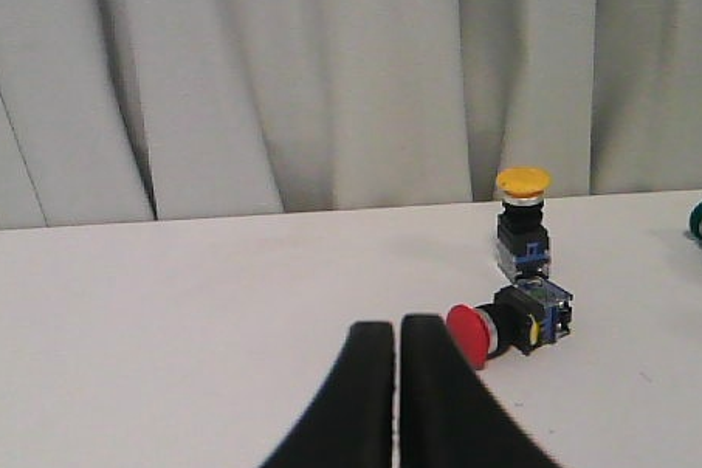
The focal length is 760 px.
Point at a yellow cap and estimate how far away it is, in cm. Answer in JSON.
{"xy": [518, 182], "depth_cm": 53.4}
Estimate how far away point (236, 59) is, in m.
0.631
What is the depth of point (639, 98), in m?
0.650
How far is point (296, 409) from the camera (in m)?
0.444
